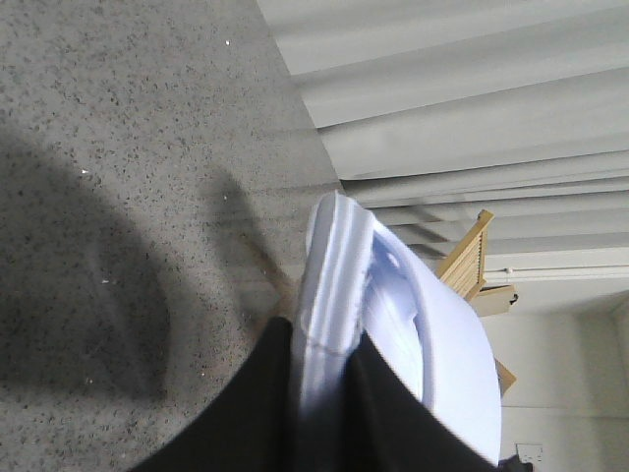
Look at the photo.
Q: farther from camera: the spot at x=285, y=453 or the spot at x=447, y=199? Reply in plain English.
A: Of the spot at x=285, y=453 and the spot at x=447, y=199, the one with the larger depth is the spot at x=447, y=199.
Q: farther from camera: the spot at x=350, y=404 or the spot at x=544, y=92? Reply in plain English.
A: Of the spot at x=350, y=404 and the spot at x=544, y=92, the one with the larger depth is the spot at x=544, y=92.
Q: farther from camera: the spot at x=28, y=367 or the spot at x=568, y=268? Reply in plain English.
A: Of the spot at x=28, y=367 and the spot at x=568, y=268, the one with the larger depth is the spot at x=568, y=268.
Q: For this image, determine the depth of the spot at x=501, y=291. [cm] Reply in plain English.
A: The spot at x=501, y=291 appears at a camera distance of 156.4cm.
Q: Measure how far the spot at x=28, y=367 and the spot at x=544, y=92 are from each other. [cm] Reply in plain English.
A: The Euclidean distance from the spot at x=28, y=367 to the spot at x=544, y=92 measures 71.0cm.
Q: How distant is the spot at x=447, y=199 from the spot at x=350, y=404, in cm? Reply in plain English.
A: The actual distance between the spot at x=350, y=404 and the spot at x=447, y=199 is close to 99.7cm.
